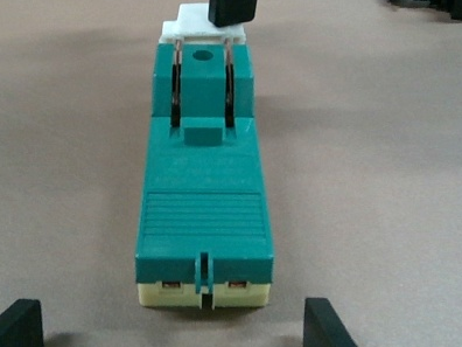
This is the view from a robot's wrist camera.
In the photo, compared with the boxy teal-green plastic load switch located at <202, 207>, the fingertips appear lower.
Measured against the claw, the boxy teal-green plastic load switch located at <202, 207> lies right.
